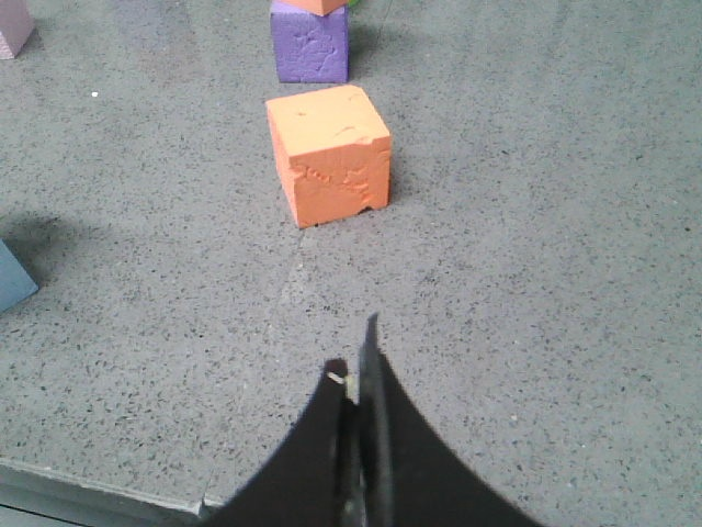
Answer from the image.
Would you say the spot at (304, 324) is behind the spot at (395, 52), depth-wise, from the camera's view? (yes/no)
No.
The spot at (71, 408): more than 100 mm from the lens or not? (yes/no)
Yes.
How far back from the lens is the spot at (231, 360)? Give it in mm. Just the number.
288
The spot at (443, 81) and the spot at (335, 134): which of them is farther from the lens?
spot at (443, 81)
